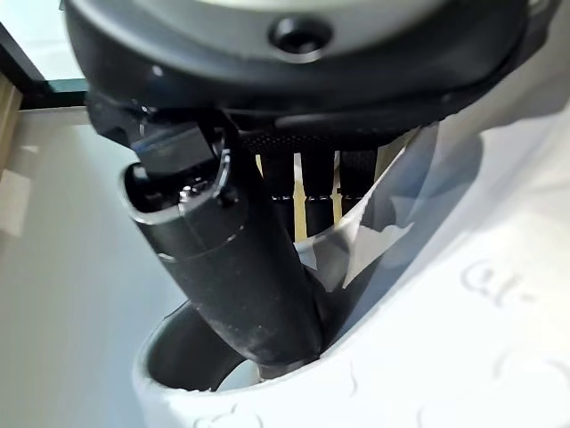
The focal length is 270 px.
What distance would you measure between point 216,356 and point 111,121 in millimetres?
92

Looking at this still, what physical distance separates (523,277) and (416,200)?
3.5cm

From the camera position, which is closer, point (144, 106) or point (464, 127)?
point (144, 106)

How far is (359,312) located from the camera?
83 millimetres

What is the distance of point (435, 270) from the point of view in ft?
0.203

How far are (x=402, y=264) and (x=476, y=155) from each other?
34mm

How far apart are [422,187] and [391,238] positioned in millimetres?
18

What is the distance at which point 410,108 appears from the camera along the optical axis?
2.05 inches

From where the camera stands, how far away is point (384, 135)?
72mm

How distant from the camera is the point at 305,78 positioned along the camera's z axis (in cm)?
4.3

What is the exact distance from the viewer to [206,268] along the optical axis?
0.056 meters

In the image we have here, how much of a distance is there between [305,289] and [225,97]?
55 mm

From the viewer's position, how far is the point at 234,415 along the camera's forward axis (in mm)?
69

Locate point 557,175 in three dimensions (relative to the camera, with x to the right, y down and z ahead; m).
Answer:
(0.051, -0.009, 0.049)

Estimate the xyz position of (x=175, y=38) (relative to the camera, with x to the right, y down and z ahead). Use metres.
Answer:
(-0.015, -0.025, 0.036)

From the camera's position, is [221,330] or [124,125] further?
[221,330]

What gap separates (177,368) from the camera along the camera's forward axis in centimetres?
9.9

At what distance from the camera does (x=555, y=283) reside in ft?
0.155

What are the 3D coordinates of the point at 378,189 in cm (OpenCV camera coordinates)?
(3.3, -1.2, 9.4)

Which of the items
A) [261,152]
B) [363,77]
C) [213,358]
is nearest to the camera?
[363,77]

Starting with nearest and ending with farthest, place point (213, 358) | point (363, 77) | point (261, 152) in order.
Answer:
1. point (363, 77)
2. point (261, 152)
3. point (213, 358)

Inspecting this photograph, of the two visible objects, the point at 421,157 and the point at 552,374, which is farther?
the point at 421,157

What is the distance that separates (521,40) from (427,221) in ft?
0.140
